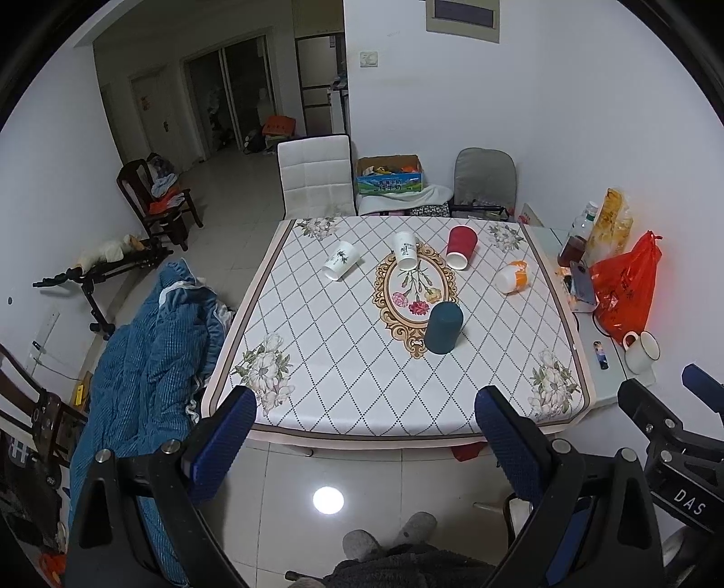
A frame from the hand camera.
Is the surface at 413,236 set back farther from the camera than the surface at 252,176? Nope.
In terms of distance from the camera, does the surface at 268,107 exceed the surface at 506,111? Yep.
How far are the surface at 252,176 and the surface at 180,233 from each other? About 1.39 m.
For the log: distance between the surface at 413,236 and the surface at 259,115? About 4.37 m.
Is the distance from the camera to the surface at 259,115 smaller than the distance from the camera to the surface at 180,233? Nope.
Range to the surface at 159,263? About 2.02 m.
